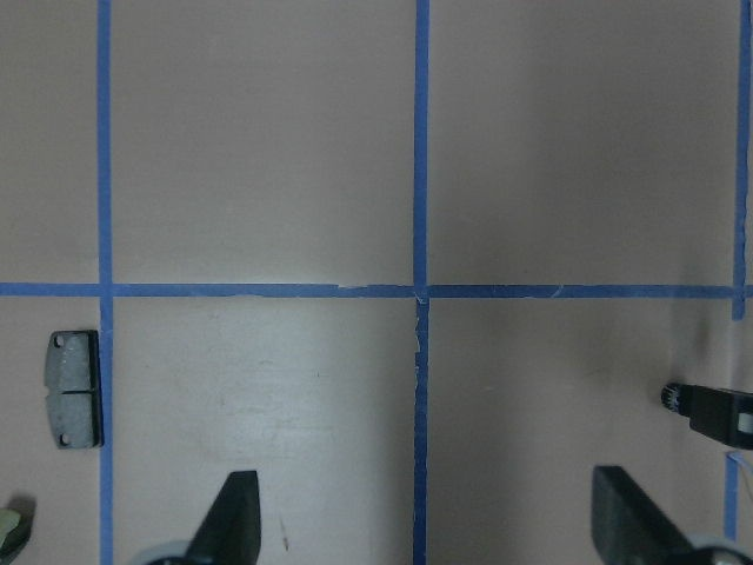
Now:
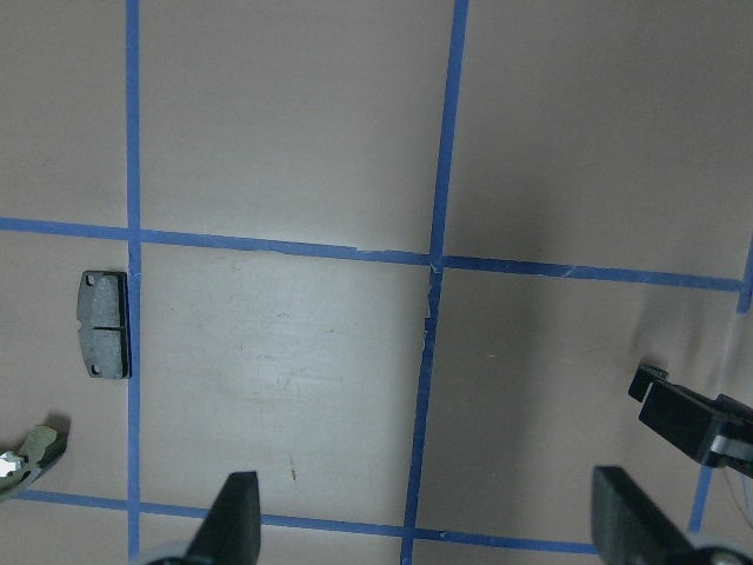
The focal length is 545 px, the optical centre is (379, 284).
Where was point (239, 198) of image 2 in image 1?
[214, 243]
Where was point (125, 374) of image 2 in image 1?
[96, 443]
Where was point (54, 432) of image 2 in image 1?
[18, 516]
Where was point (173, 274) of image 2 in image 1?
[147, 328]
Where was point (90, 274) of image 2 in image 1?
[58, 335]
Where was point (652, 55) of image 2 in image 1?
[609, 77]
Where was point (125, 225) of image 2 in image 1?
[96, 280]
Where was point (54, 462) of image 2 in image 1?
[17, 551]
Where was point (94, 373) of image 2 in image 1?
[63, 444]
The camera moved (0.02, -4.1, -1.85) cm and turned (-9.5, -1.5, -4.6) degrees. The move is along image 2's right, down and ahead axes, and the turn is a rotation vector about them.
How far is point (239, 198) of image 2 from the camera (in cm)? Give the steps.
In image 1: (214, 243)
Lens distortion: small
Without the rotation = (214, 243) rotated by (9.5, 1.5, 4.6) degrees = (233, 138)
Shift in y = 138 − 198 = -60 px
Pixels from centre = 138 − 284 = -146 px
Depth = (focal length × move down − pixels from centre × move ahead) ÷ shift = (545 × (-4.1) − (-146) × (-1.85)) ÷ (-60) = (-2234.5 − 270.1) ÷ (-60) = -2504.6 ÷ (-60) = 41.7 cm
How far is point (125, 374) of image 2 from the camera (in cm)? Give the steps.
In image 1: (96, 443)
Lens distortion: small
Without the rotation = (96, 443) rotated by (9.5, 1.5, 4.6) degrees = (114, 326)
Shift in y = 326 − 374 = -48 px
Pixels from centre = 326 − 284 = 42 px
Depth = (focal length × move down − pixels from centre × move ahead) ÷ shift = (545 × (-4.1) − 42 × (-1.85)) ÷ (-48) = (-2234.5 − (-77.7)) ÷ (-48) = -2156.8 ÷ (-48) = 44.9 cm
